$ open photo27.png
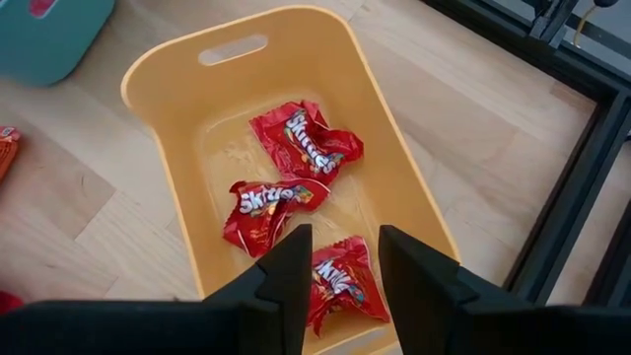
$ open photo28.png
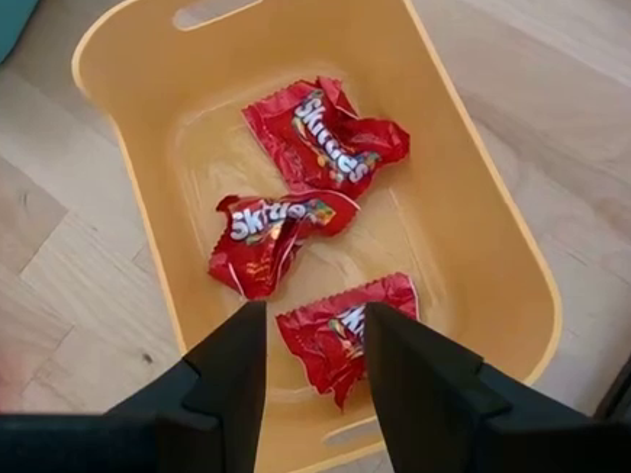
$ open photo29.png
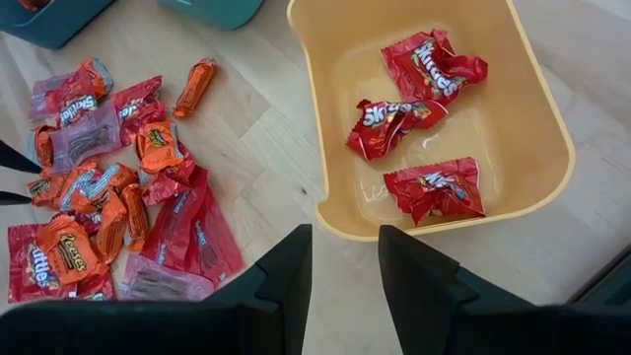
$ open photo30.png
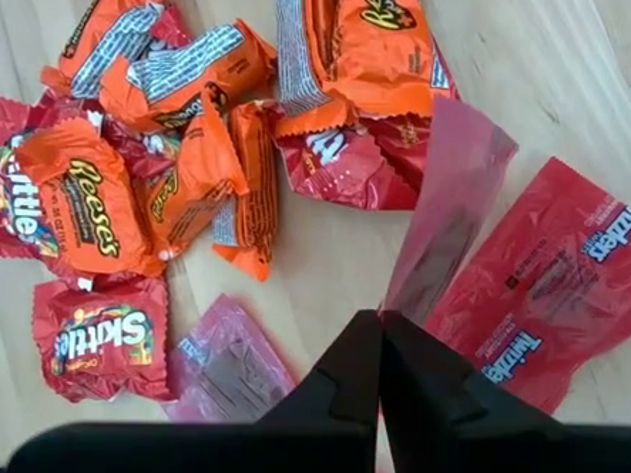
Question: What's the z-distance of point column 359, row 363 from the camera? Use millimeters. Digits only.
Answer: 74

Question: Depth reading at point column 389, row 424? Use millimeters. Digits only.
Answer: 88

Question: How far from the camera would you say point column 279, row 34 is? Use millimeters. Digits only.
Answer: 178

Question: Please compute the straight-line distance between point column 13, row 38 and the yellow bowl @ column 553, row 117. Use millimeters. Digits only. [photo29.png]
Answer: 737

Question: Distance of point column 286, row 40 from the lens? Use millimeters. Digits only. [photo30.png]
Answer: 172

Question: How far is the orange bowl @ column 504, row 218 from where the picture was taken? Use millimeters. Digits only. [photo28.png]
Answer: 177

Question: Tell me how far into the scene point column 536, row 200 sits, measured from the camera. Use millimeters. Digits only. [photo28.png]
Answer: 254

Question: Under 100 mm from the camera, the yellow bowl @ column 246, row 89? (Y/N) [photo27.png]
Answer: N.

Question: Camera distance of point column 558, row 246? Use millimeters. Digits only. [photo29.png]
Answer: 219

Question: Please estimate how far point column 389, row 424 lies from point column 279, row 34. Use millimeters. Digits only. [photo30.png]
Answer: 148

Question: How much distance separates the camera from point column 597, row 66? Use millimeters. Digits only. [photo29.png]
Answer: 238

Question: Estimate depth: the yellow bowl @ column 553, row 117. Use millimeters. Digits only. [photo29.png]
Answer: 169

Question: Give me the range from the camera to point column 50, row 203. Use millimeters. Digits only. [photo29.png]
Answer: 373

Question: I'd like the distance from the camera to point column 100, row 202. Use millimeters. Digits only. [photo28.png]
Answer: 261

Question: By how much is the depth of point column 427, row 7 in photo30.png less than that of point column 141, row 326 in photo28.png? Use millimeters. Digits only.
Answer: 78

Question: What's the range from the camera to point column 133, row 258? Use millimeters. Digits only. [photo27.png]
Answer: 235

